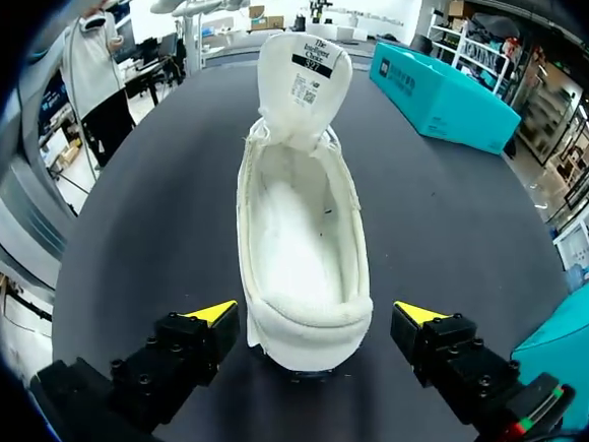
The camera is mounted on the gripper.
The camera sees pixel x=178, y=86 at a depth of 55.4cm.
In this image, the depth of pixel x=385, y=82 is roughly 45.4cm.
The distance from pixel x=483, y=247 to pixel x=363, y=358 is 22.5cm.
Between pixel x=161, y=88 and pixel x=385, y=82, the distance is 377.9cm.
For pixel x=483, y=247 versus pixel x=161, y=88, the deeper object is pixel x=161, y=88.
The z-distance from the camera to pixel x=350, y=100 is 42.1cm.
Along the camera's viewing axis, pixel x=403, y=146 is 31.8cm out.
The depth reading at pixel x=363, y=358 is 14.8cm.
